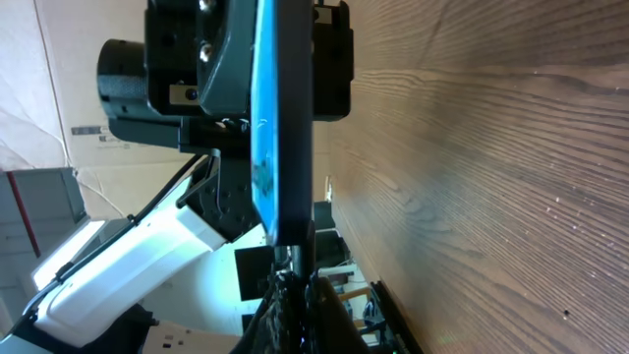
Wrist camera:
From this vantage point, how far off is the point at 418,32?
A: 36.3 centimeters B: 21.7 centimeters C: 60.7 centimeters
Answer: A
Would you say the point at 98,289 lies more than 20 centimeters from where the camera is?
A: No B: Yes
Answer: B
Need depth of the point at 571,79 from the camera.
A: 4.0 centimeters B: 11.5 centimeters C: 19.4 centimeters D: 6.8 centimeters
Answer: C
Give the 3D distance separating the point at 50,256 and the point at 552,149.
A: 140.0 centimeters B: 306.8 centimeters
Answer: B
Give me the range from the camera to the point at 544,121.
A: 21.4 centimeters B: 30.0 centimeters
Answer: A
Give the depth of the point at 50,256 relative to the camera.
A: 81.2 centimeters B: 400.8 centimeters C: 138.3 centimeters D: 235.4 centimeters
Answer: D
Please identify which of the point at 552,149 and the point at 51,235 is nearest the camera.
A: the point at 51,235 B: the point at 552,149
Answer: B
